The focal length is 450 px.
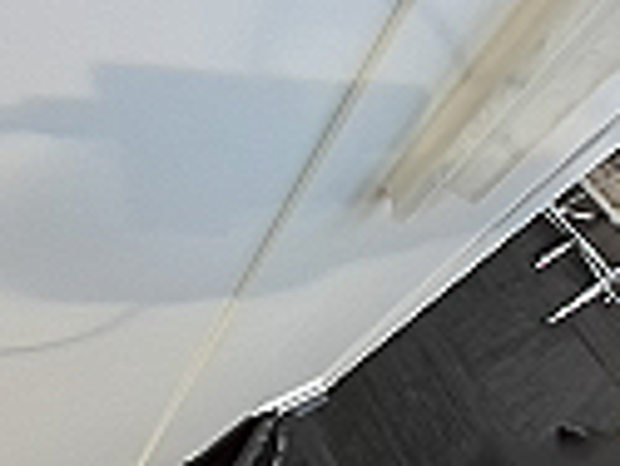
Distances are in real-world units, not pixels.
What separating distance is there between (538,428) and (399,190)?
1.396m

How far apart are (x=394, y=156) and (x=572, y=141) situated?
10.93 inches

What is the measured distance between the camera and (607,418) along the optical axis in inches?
57.07

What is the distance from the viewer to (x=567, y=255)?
2001 millimetres

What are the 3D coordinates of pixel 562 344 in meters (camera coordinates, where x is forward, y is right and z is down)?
(1.606, 0.954, 0.421)

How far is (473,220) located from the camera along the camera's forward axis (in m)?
0.506

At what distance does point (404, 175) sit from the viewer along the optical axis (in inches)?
10.56

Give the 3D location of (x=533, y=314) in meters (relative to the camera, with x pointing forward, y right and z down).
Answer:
(1.646, 0.856, 0.314)

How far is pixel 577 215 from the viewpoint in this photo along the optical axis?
2.190 metres

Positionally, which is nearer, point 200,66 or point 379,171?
point 200,66

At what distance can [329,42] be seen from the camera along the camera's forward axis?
6.75 inches

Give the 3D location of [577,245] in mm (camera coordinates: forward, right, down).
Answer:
(2084, 1304, 60)

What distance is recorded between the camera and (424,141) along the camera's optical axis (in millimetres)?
253

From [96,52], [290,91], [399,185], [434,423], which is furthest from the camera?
[434,423]

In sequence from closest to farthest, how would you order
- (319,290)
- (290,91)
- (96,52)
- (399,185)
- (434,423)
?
(96,52), (290,91), (399,185), (319,290), (434,423)

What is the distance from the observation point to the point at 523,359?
1482 mm

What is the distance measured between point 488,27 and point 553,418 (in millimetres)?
1524

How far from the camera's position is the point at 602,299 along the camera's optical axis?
6.158ft

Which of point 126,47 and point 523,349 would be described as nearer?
point 126,47

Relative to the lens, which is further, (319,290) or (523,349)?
(523,349)

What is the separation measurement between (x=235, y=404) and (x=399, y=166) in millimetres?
629

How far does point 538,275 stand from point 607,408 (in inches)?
22.15

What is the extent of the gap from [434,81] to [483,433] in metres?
1.294
